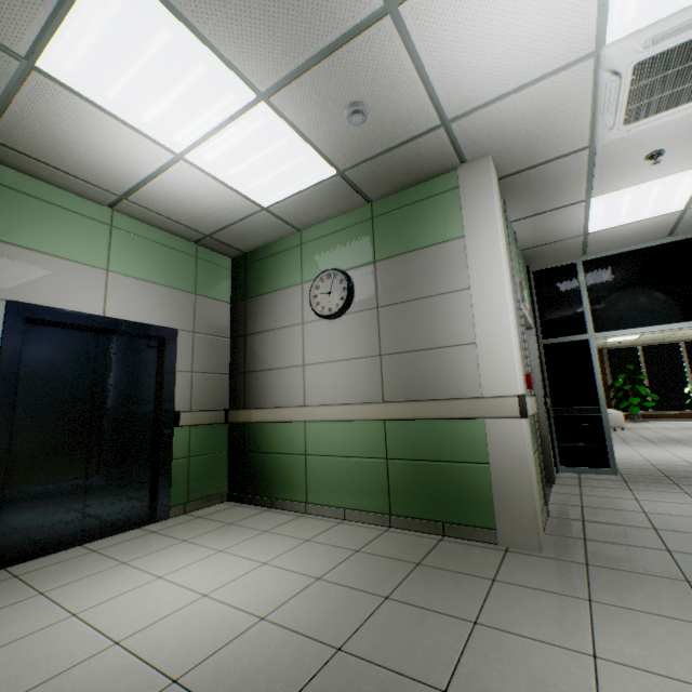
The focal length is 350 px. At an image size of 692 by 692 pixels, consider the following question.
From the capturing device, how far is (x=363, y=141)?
2891mm

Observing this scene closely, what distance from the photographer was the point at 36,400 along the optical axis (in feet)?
10.0

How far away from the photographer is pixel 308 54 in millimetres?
2166

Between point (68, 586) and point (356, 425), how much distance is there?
2451mm

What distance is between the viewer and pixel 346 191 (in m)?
3.56

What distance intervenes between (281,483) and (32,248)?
3.33 m

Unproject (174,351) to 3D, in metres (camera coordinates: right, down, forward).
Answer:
(-2.01, 0.07, 4.05)

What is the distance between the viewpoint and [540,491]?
322 centimetres

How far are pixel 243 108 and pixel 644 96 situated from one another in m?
2.92

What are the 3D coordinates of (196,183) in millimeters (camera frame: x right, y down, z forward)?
(-1441, -1566, 3330)

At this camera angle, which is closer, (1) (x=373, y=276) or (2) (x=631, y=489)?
(1) (x=373, y=276)

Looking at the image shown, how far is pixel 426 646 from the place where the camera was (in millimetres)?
1611

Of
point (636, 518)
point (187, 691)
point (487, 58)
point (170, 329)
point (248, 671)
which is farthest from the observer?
point (170, 329)

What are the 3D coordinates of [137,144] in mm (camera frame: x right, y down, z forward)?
(-1698, -1645, 2822)

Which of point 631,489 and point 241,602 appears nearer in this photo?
point 241,602

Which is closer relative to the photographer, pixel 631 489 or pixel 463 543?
pixel 463 543

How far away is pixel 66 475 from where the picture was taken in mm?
3168

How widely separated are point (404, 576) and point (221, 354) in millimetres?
3436

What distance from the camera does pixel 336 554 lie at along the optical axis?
8.74 ft

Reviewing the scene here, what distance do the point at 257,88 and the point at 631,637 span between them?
3.76 m

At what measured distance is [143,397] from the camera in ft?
12.6

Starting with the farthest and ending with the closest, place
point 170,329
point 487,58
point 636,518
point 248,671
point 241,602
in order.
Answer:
point 170,329
point 636,518
point 487,58
point 241,602
point 248,671

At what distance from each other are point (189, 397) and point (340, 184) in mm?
2970
